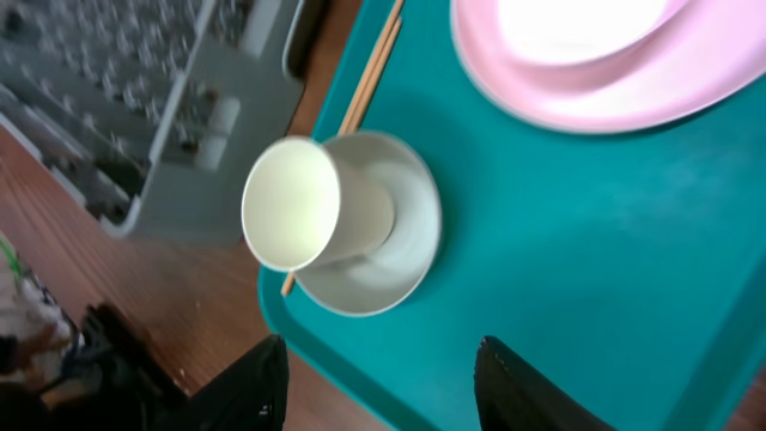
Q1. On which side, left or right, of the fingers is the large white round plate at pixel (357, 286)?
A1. Left

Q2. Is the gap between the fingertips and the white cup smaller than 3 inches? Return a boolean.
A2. False

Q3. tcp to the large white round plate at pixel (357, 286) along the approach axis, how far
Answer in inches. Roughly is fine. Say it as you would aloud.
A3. Six inches

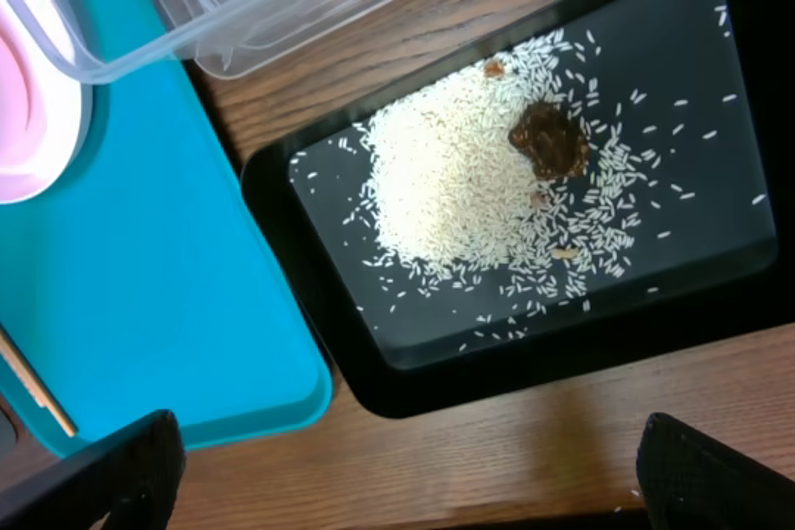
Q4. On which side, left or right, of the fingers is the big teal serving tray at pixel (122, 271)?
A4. Left

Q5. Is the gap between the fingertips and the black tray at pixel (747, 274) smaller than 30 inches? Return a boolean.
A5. True

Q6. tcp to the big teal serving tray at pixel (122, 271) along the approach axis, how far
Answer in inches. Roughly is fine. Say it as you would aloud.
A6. Ten inches

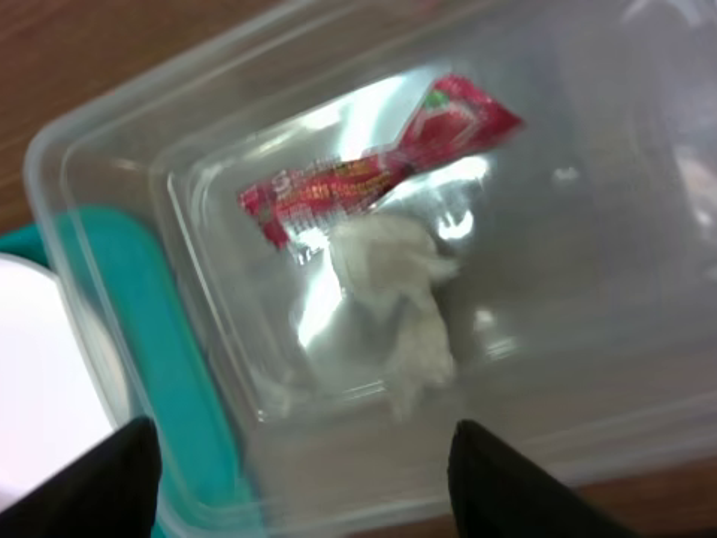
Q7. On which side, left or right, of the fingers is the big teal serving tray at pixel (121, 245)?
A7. Left

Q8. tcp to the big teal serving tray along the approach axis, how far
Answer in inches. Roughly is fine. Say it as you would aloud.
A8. Six inches

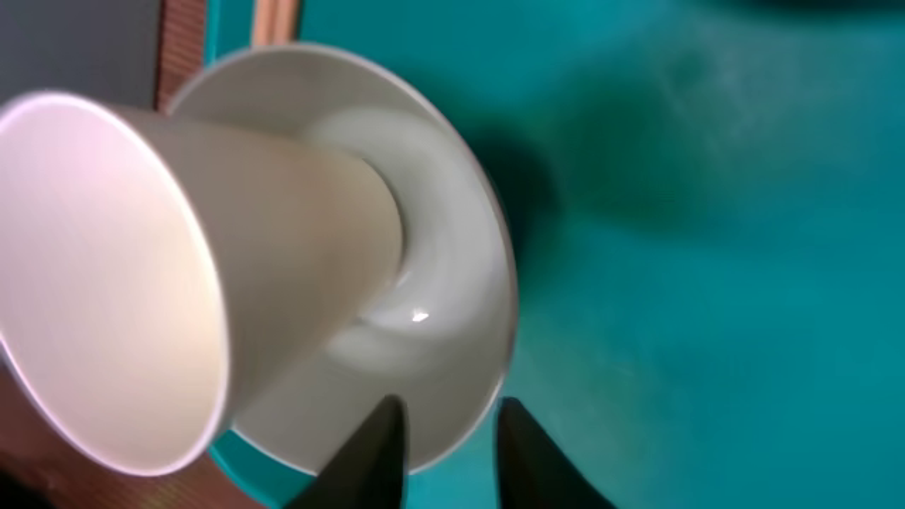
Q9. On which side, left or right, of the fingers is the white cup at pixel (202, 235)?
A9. Left

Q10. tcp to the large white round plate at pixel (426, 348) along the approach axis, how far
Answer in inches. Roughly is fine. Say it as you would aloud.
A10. Two inches

